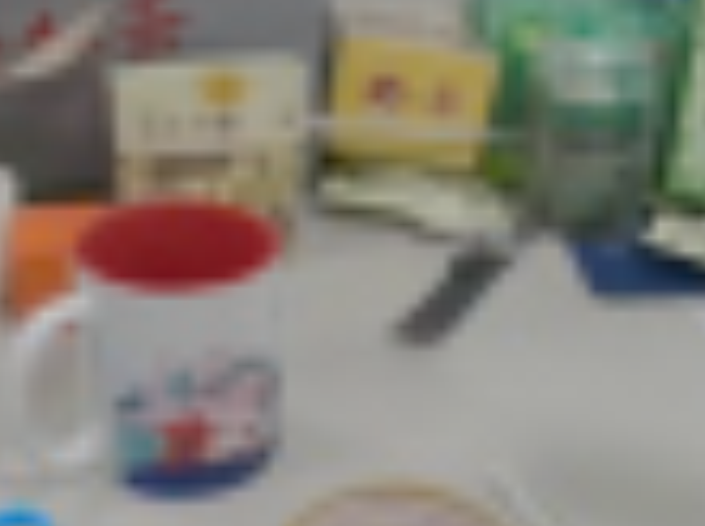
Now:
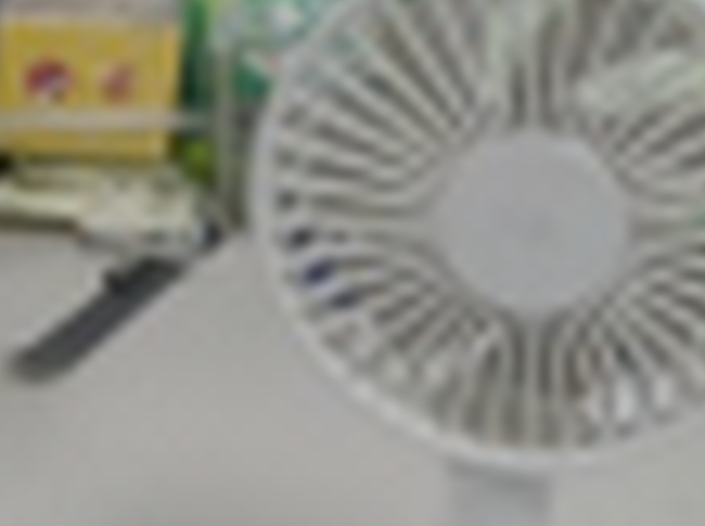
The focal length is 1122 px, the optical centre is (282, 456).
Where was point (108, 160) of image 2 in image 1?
[428, 164]
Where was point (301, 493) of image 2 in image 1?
[657, 438]
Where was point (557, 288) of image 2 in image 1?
out of view
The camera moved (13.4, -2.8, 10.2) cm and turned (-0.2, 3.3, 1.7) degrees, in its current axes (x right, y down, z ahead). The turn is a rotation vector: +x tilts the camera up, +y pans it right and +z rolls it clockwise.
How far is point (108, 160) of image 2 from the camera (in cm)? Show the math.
In image 1: (428, 164)
Lens distortion: too large to triangulate
Depth ≈ 56.6 cm
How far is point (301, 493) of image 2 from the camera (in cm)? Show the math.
In image 1: (657, 438)
Lens distortion: too large to triangulate
Depth ≈ 39.4 cm
